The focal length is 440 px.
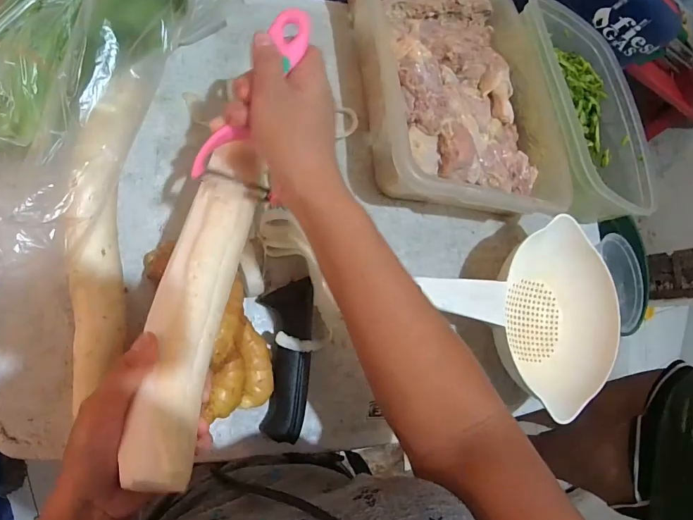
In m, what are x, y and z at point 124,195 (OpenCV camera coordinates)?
(-0.176, -0.058, 0.319)

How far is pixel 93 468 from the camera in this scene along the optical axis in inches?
6.92

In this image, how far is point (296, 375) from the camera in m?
0.33

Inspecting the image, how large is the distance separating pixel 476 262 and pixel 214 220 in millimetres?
299

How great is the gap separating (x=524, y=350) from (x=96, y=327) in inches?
16.47

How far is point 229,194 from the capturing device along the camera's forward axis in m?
0.27

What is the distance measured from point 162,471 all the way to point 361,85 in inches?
15.68

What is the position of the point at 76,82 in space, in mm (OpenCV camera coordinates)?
(-165, -125, 229)

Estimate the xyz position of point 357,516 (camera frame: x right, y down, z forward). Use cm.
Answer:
(1.1, 11.7, 17.8)

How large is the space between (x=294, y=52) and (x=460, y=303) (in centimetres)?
22.4

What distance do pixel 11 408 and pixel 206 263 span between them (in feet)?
0.67

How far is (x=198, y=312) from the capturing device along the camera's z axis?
22.7 centimetres

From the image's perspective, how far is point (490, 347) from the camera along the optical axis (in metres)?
0.44

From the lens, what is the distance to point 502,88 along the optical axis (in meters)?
0.47

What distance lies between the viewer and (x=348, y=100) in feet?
1.41

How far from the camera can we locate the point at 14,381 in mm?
251

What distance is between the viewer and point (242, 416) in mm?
325
